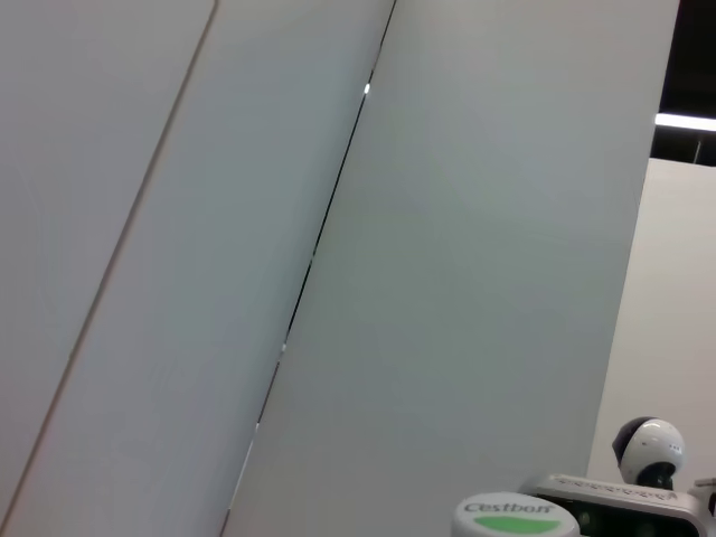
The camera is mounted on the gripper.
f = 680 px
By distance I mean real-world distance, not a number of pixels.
Question: Give an estimate of the distance between the point at (298, 284) and the point at (253, 206).
Answer: 20.1 cm.

Question: Which one's nearer, the point at (696, 182) or the point at (544, 363)?
Answer: The point at (544, 363).

Question: What's the range from the camera to the point at (713, 195)?
Answer: 283.6 cm.

